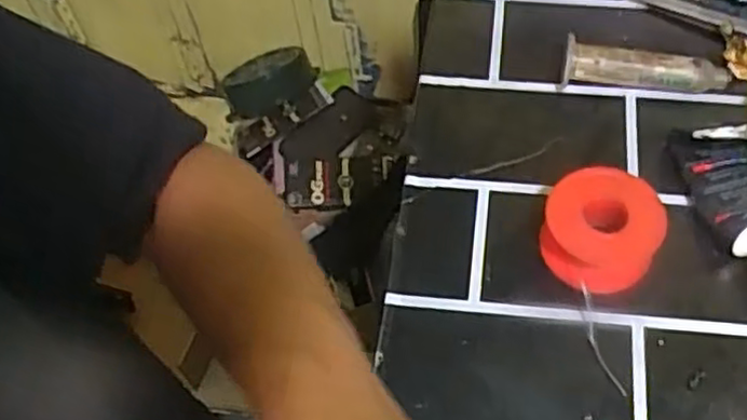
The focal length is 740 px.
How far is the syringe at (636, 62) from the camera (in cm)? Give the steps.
Edges: (563, 64), (729, 72)
True size ≈ 9.0 cm
Size in pixels = √((729 - 563)² + (72 - 64)²) = 166 px
Depth = focal length · true size / size in pixels = 740 · 9.0 / 166 = 40.1 cm
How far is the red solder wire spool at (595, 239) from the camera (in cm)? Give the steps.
Edges: (539, 232), (667, 232)
True size ≈ 6.0 cm
Size in pixels = 667 - 539 = 128 px
Depth = focal length · true size / size in pixels = 740 · 6.0 / 128 = 34.7 cm
